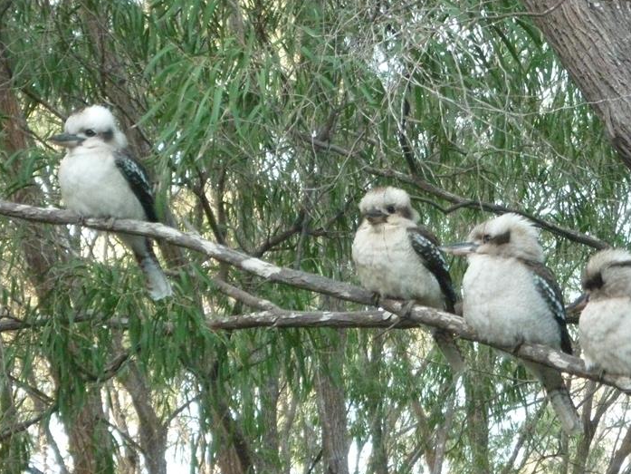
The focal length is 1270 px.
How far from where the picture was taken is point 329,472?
222 inches

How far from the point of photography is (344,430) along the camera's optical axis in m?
5.65

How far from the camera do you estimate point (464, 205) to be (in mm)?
4087

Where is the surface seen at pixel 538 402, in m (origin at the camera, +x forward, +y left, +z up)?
(6.20, -1.09, -0.81)

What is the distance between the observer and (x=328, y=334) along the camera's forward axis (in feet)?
15.8

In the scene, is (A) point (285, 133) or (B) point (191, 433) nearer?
(A) point (285, 133)

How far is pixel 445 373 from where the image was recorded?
18.9ft

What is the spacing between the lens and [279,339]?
14.9 feet

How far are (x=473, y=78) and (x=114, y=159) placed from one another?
4.13ft

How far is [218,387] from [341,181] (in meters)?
0.90

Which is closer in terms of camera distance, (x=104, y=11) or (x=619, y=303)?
(x=619, y=303)

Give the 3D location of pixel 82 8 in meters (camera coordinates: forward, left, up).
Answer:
(4.85, 0.88, 0.87)

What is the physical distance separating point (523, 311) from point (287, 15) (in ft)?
4.67

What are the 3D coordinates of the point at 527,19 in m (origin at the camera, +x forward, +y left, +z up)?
(4.16, -0.70, 0.71)

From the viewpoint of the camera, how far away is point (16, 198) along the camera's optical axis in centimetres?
531

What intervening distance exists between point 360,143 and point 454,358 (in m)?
0.80

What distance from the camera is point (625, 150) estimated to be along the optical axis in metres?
3.22

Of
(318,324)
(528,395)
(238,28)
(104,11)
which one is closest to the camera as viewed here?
(318,324)

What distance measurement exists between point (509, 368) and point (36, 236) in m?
2.05

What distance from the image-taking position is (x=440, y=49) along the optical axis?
3.87 metres

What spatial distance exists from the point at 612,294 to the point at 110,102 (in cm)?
255

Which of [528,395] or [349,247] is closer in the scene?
[349,247]

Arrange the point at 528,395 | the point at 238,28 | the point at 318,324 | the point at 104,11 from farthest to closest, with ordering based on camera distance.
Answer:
the point at 528,395, the point at 104,11, the point at 238,28, the point at 318,324
